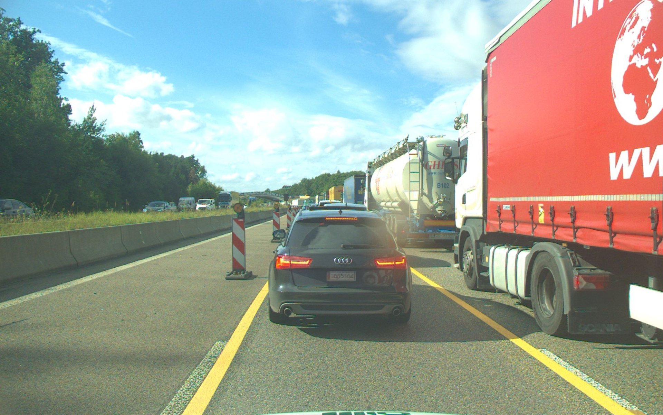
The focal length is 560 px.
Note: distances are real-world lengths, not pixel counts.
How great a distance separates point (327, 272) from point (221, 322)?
1.70 meters

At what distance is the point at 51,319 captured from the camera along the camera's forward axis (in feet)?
24.1

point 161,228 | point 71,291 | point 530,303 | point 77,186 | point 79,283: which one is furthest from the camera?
point 77,186

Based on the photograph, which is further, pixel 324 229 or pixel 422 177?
pixel 422 177

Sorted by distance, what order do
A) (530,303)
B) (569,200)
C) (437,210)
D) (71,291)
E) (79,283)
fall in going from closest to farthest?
(569,200) < (530,303) < (71,291) < (79,283) < (437,210)

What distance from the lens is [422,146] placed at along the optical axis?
61.9 feet

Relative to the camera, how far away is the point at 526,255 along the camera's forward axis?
7711 mm

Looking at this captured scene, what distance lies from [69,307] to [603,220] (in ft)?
23.6

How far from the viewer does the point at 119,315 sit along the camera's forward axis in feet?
25.0

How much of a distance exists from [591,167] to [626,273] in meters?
1.24

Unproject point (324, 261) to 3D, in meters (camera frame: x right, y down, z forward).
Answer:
(-0.15, 0.64, 6.44)

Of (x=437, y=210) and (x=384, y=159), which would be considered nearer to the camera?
(x=437, y=210)

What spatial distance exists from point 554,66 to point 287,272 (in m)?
3.91

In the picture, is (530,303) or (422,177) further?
(422,177)

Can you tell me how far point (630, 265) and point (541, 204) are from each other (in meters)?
1.20

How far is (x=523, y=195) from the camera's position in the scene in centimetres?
765

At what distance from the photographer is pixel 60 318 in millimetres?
7365

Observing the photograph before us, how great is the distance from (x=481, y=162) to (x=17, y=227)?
9.82m

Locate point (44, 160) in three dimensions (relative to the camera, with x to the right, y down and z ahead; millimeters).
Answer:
(-28032, -3974, 53404)

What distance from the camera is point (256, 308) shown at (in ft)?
27.0

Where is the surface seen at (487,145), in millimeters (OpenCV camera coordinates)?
(2542, -940, 9415)

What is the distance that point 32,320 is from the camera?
7.24 meters

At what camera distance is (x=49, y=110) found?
5676 cm
